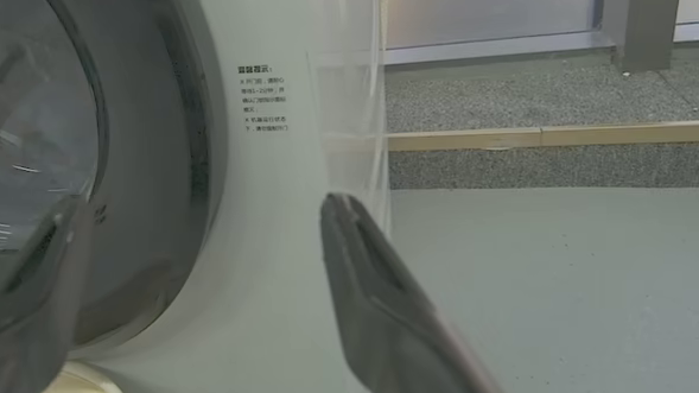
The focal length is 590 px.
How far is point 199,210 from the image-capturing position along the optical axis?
0.39 m

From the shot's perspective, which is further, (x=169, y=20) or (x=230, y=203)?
(x=230, y=203)

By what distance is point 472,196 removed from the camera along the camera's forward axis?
1138 millimetres

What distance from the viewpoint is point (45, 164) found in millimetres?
540

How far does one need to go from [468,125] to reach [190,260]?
0.80m

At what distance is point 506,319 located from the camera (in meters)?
0.87

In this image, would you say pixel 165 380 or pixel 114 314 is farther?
pixel 165 380

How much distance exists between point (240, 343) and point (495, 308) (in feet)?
1.56

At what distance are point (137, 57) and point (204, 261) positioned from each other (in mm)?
186

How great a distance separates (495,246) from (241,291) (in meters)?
0.61

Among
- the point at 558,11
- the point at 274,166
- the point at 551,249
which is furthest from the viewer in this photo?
the point at 558,11

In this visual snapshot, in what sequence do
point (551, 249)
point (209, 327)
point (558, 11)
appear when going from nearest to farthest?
point (209, 327) → point (551, 249) → point (558, 11)

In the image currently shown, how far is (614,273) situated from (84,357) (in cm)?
73.3

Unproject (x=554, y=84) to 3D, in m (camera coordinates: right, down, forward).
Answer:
(0.390, -0.221, 1.244)

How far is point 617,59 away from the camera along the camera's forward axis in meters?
1.28

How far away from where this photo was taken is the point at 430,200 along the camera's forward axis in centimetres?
113.2

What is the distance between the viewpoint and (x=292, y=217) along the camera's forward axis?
17.12 inches

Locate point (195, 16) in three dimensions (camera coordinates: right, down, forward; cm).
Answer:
(-9.7, -11.5, 35.5)

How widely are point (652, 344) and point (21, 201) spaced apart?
75.7 cm

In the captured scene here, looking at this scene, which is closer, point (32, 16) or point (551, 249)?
point (32, 16)

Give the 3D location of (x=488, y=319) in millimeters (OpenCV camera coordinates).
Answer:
(177, 162, 870)

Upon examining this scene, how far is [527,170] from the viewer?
1.14 meters

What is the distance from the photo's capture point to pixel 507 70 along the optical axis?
131.3cm
